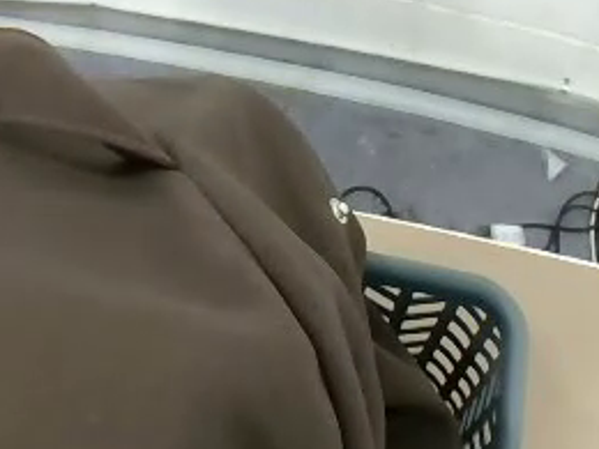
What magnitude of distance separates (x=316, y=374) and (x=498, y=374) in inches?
5.19

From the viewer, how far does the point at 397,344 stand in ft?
1.022

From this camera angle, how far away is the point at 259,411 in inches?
6.52

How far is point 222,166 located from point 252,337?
76 millimetres

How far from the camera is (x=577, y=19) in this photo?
1472 mm

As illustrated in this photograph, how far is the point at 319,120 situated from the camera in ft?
5.536

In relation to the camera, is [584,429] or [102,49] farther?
[102,49]

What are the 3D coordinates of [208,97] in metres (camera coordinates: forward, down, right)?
(0.285, -0.044, -0.031)

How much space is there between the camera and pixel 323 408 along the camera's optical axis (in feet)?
0.597

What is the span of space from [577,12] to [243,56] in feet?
2.284

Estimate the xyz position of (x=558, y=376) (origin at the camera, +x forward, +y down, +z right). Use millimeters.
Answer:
(427, 78, 140)

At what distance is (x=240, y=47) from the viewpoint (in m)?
1.750

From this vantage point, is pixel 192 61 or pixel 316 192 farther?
pixel 192 61

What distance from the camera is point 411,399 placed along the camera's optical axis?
284mm

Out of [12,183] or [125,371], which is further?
[12,183]

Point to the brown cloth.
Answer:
(40, 381)

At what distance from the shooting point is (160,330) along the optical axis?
166 mm

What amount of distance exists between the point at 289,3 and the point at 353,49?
162 mm
